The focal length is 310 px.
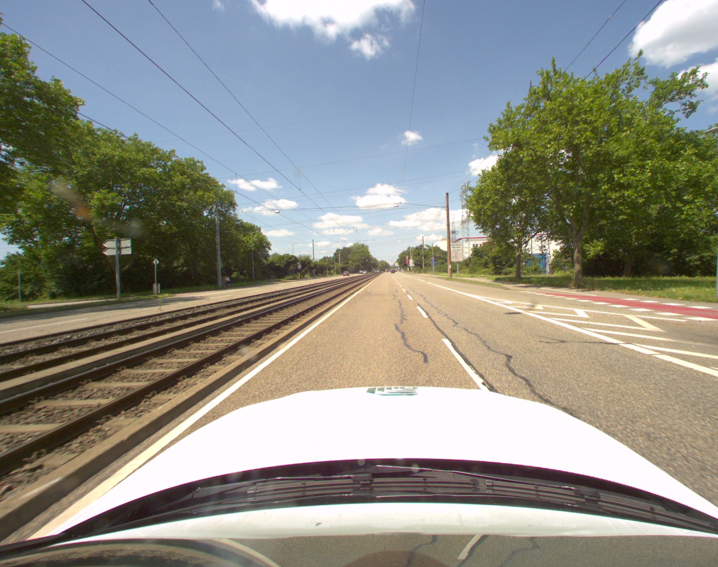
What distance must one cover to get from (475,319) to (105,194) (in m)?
35.0

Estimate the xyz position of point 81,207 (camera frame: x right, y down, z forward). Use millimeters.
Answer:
(-27001, -7474, 33284)

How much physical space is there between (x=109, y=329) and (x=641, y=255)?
158 ft

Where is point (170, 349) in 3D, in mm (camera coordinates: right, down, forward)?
(-4045, 1400, 7328)

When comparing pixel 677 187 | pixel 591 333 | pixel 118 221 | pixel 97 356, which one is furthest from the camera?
pixel 118 221

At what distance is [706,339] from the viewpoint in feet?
18.8

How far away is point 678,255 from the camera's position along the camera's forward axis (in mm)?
28131

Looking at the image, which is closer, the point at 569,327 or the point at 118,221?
the point at 569,327

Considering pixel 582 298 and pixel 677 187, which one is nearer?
pixel 582 298

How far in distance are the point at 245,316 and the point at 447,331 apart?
8.03 metres

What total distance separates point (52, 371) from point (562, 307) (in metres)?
13.6

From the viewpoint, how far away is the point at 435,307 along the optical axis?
12.1m

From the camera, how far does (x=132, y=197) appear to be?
38286 millimetres

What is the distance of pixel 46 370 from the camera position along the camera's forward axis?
234 inches

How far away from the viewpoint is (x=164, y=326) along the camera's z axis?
453 inches

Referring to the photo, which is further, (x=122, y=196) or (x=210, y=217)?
(x=210, y=217)

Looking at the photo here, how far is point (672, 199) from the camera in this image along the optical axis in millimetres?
14356

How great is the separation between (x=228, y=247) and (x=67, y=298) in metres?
17.9

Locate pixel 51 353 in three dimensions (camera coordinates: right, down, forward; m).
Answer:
(-7.02, 1.57, 8.04)

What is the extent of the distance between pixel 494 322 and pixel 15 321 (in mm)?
20039

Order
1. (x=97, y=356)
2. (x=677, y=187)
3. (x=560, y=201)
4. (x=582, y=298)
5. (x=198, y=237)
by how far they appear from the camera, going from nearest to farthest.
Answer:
(x=97, y=356) < (x=582, y=298) < (x=677, y=187) < (x=560, y=201) < (x=198, y=237)

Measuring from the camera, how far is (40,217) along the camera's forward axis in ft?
102

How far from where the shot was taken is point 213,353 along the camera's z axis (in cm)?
696
